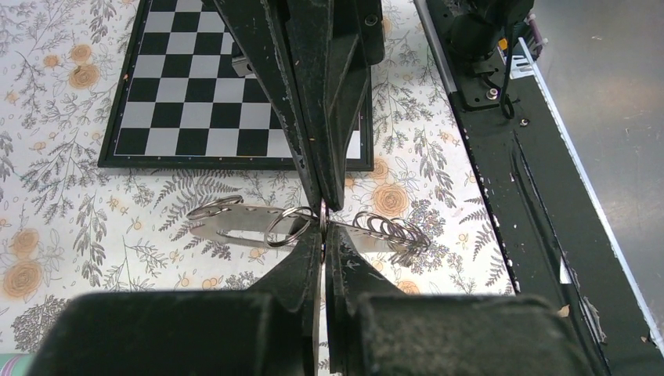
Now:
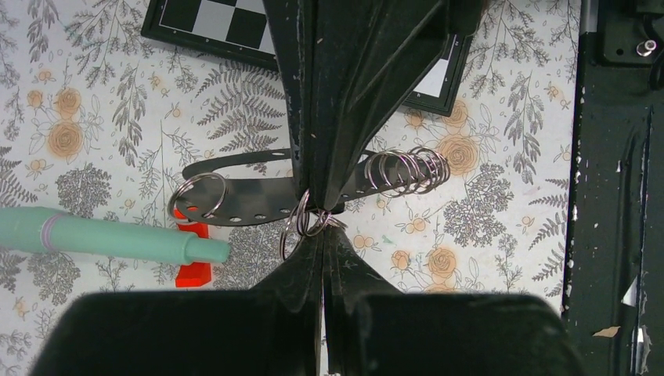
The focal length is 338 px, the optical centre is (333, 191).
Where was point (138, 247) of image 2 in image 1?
hidden
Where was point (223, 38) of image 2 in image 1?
[173, 153]
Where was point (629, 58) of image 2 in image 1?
[484, 102]
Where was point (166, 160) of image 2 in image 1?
[132, 271]
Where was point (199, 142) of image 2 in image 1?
[163, 246]
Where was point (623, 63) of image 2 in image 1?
[483, 106]
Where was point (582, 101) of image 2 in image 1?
[467, 137]
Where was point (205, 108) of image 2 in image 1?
[164, 215]
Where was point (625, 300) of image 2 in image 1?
[562, 280]
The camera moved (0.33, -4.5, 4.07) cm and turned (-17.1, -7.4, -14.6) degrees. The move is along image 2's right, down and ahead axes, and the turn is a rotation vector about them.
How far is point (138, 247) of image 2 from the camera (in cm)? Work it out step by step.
Same point in image 1: hidden, so can't triangulate
Depth ≈ 31.2 cm
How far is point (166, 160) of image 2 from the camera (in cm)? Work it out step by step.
Same point in image 1: (132, 271)
Lens distortion: small
Without the rotation = (132, 271) rotated by (17.1, 7.4, 14.6) degrees = (187, 124)
Parallax in y = 124 − 160 = -36 px
Pixels from centre = 124 − 191 = -67 px
Depth = (focal length × move down − pixels from centre × move ahead) / parallax = (338 × (-4.5) − (-67) × 4.07) / (-36) = (-1521 − (-272.69)) / (-36) = -1248.31 / (-36) = 34.7 cm
